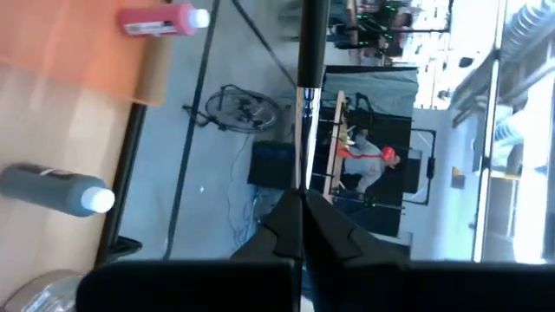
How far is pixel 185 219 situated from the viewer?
209.7 cm

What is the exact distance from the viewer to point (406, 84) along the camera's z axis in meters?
3.287

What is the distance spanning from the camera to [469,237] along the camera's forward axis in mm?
3133

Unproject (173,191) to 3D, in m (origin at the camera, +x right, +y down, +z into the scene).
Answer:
(-0.709, 0.261, 1.949)

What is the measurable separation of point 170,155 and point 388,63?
294.3 centimetres

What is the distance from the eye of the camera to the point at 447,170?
319.4 centimetres

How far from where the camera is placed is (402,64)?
3453mm

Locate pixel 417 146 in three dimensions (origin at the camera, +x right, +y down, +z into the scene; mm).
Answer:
(1615, -85, 3207)

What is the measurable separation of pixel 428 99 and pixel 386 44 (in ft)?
2.755

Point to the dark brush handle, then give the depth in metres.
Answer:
(310, 43), 0.085 metres

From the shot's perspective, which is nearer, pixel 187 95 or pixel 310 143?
pixel 310 143

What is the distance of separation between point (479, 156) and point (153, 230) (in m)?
3.342

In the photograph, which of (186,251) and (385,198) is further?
(385,198)

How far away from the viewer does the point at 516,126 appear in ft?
9.249

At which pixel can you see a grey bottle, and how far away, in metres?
[56, 191], 0.325 metres

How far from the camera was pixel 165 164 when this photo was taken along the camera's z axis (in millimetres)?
1846

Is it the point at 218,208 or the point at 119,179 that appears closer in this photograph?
the point at 119,179

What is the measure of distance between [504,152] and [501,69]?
0.897m

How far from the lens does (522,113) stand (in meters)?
2.753
